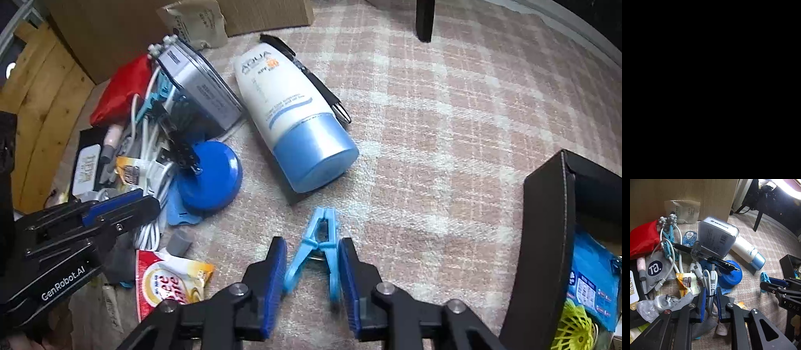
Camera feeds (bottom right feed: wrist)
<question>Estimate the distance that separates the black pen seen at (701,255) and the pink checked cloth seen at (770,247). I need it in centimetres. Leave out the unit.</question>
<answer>25.5</answer>
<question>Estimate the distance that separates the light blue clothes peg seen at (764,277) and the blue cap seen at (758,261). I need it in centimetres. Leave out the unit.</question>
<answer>4.4</answer>
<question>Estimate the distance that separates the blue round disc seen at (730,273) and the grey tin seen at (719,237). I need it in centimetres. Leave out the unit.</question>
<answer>6.5</answer>
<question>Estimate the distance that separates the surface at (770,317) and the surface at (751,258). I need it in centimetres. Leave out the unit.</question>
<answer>16.2</answer>
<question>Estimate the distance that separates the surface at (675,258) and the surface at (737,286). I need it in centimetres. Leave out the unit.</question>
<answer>13.8</answer>
